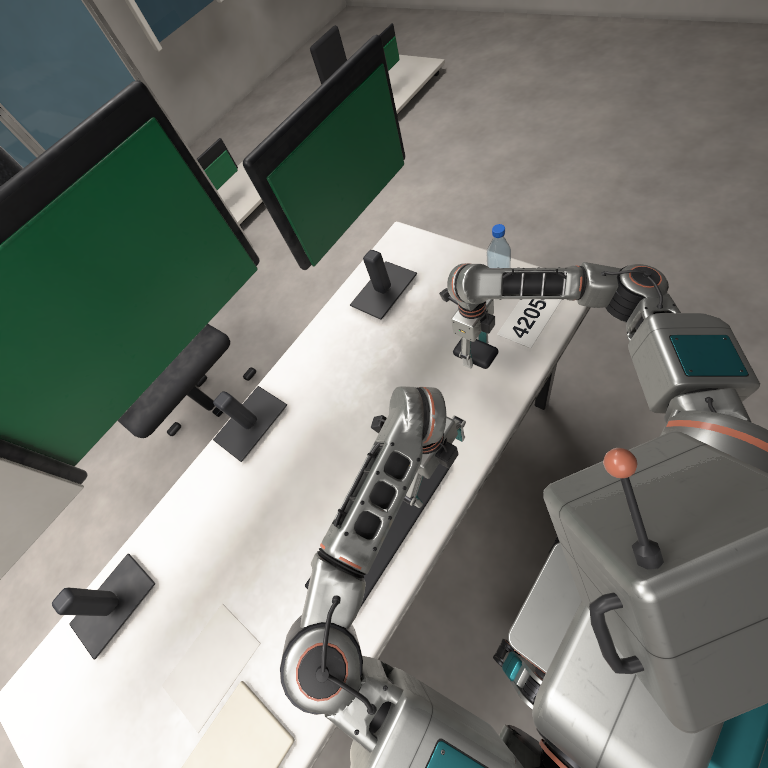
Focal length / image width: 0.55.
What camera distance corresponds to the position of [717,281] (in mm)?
2042

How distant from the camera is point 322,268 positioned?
270.0 cm

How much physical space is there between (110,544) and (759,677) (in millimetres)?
2472

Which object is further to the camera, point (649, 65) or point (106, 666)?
point (649, 65)

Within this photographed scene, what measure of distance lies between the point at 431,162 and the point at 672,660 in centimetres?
312.4

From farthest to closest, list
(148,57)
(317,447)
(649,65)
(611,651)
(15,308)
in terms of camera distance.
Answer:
(148,57) > (649,65) > (317,447) > (15,308) > (611,651)

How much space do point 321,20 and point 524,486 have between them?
4.90 m

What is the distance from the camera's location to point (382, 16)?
4.16 m

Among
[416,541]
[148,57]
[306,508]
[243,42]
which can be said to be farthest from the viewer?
[243,42]

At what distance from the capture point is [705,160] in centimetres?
240.6

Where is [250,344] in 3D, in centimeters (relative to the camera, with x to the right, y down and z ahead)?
(-77.9, -23.1, 253.5)

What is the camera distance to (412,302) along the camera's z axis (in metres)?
1.45

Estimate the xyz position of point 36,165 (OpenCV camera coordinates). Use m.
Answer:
(-0.544, -0.342, 0.681)

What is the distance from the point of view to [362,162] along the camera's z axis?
1.12 meters

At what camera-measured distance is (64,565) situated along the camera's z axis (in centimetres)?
212.4

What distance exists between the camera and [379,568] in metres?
1.06

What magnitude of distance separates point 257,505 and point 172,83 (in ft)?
12.56

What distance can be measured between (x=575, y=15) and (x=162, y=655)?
4718mm

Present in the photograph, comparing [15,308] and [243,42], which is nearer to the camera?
[15,308]

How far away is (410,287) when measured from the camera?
1486mm

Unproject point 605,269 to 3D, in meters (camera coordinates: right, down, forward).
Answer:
(0.457, -0.236, 0.896)

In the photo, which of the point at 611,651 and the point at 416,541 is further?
the point at 416,541

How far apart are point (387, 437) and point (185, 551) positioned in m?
0.92
